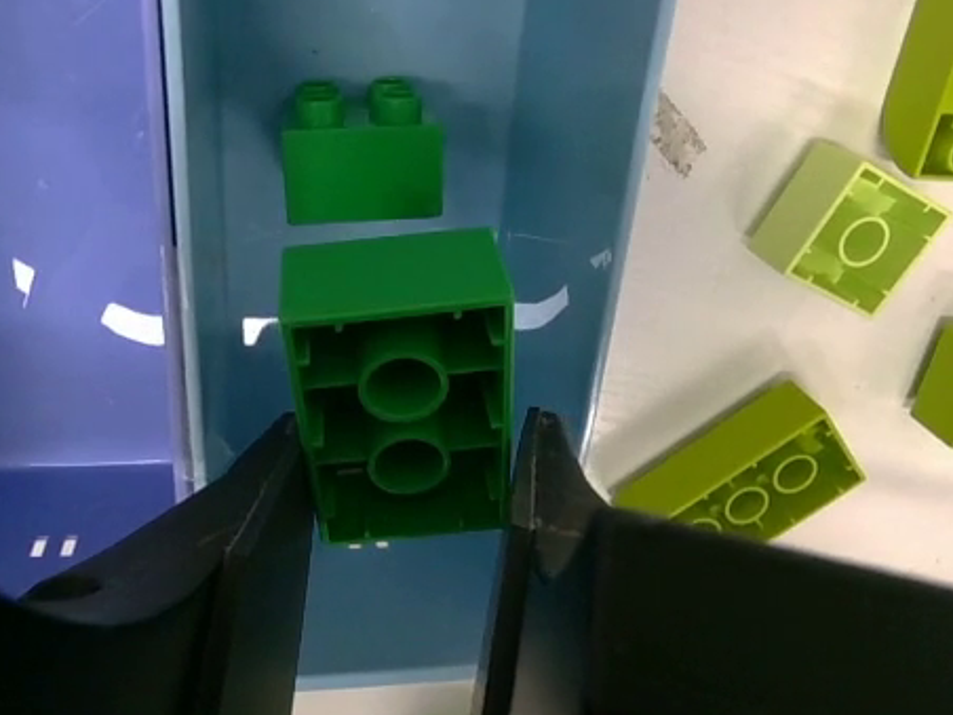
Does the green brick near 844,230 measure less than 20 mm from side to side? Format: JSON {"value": false}
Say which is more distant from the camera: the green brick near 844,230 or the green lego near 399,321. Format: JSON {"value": "green brick"}
